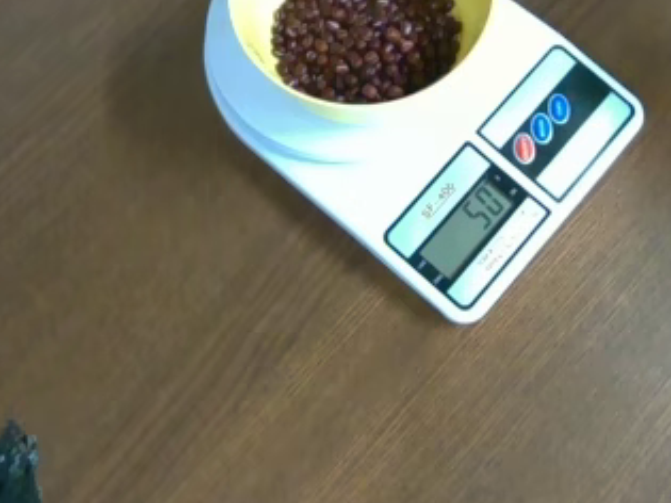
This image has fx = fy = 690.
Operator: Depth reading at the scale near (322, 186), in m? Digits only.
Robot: 0.348
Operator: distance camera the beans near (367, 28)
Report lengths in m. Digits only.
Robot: 0.333
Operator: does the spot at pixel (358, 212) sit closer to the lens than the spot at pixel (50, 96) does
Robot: yep
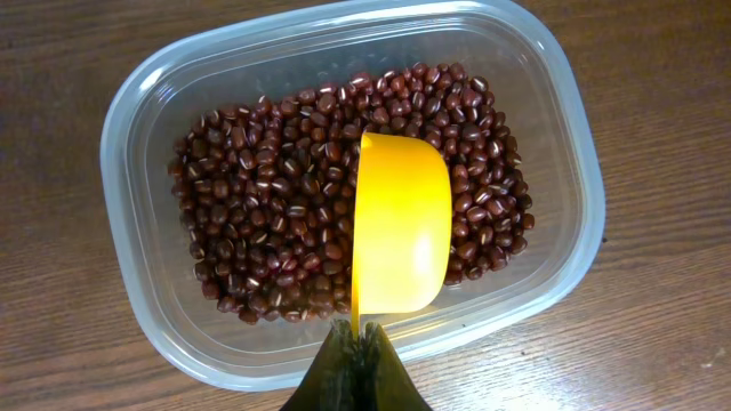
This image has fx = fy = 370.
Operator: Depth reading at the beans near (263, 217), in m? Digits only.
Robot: 0.139
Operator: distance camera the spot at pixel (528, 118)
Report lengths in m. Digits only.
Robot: 0.145
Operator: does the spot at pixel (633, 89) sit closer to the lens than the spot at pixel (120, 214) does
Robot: nope
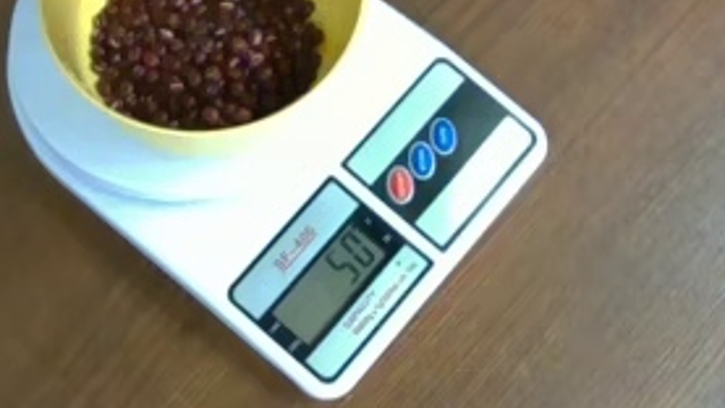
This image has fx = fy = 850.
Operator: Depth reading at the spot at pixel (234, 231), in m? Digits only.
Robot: 0.343
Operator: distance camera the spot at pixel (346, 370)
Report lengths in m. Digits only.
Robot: 0.337
